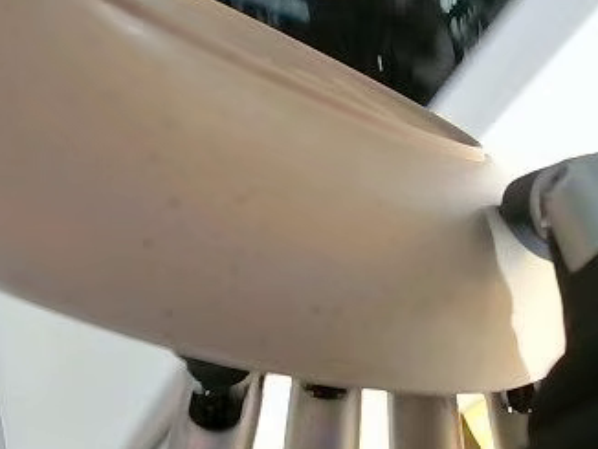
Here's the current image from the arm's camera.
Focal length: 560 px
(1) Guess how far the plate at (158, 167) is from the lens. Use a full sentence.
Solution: From where the picture was taken, the plate at (158, 167) is about 91 mm away.
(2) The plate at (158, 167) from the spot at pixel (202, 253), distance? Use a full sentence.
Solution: The actual distance between the plate at (158, 167) and the spot at pixel (202, 253) is close to 15 mm.
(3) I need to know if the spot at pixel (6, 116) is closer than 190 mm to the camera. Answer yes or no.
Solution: Yes.
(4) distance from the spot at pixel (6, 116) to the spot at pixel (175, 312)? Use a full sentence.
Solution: The actual distance between the spot at pixel (6, 116) and the spot at pixel (175, 312) is close to 38 mm.
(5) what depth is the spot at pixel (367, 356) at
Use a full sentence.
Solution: From the lens, the spot at pixel (367, 356) is about 93 mm away.
